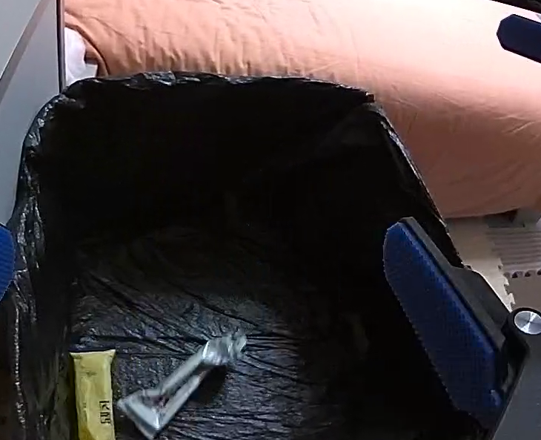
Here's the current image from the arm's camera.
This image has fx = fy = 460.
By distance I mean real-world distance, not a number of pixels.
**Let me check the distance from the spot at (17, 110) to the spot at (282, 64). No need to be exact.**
~62 cm

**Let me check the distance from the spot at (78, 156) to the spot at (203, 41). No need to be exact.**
~48 cm

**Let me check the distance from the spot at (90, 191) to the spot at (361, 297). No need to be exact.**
~31 cm

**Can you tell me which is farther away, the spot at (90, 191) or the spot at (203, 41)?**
the spot at (203, 41)

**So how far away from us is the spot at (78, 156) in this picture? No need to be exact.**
~39 cm

